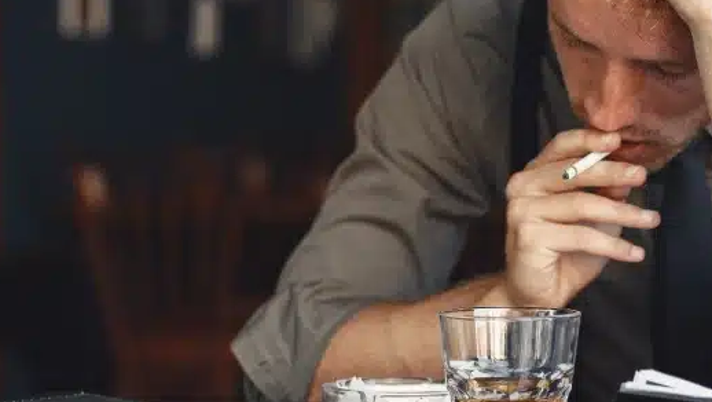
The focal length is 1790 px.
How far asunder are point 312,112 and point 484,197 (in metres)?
6.76

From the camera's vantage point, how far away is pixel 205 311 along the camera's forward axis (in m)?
4.59

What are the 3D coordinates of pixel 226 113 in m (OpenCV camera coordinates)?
(-0.52, -0.35, 7.23)

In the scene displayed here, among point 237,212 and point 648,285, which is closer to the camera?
point 648,285

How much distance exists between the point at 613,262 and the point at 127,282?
2.89m

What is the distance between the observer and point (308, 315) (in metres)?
1.63

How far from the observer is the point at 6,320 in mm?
4629

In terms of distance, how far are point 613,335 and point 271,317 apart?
35cm

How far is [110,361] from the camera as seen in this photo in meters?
4.73

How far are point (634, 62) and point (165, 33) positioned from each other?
5115mm

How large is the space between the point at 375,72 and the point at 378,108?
751 centimetres

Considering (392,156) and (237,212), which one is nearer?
(392,156)

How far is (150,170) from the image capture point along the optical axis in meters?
6.13

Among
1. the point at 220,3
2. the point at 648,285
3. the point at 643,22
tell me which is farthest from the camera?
the point at 220,3

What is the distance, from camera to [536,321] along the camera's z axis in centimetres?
112

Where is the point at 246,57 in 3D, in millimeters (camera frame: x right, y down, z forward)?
(-450, -595, 7471)

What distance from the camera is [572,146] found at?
142 cm

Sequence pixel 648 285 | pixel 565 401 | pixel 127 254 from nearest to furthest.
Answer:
pixel 565 401, pixel 648 285, pixel 127 254

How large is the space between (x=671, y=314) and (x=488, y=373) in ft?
1.65

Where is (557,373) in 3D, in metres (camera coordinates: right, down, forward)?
(0.13, 0.11, 1.14)

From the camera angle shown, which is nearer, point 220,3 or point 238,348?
point 238,348

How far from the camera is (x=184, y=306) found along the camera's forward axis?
464cm

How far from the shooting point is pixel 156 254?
4.86 metres
